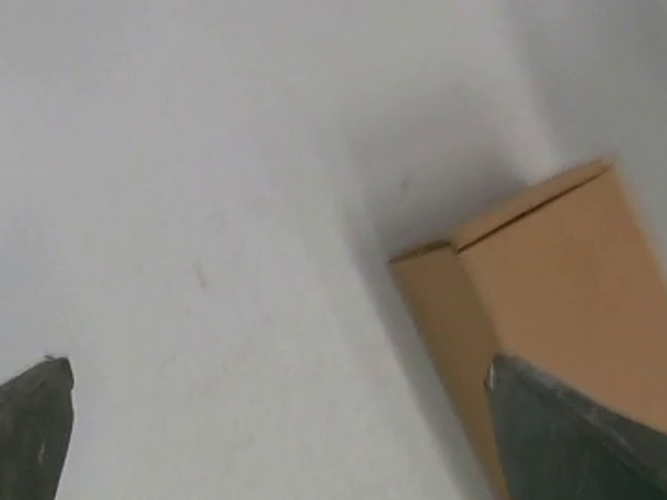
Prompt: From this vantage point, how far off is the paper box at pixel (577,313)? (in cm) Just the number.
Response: 28.8

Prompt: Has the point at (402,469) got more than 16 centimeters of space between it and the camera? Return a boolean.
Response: true

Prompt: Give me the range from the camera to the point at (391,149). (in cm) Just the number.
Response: 32.2

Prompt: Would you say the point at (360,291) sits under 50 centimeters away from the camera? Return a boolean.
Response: true

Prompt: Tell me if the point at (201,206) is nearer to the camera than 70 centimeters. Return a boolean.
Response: true

